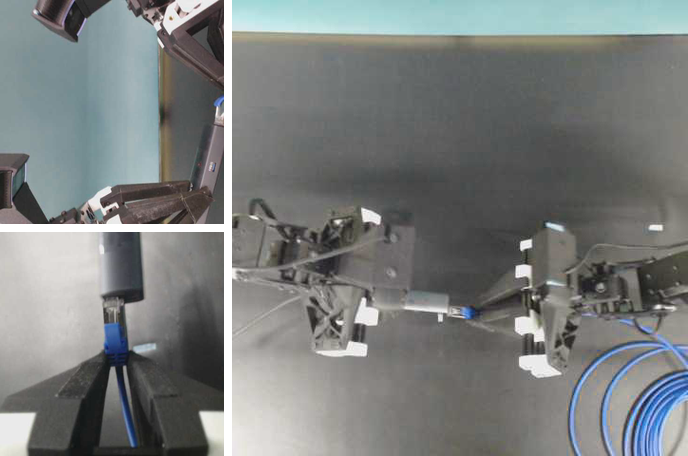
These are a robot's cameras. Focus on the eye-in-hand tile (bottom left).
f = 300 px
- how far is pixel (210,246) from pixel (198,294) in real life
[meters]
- About 0.046 m.
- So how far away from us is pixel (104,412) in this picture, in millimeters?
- About 217 mm.
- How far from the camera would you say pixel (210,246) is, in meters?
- About 0.255 m.
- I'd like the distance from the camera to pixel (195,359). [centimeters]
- About 22.2 cm.
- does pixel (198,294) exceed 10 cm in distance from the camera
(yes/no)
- Yes.
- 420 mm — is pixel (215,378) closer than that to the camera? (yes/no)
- Yes.
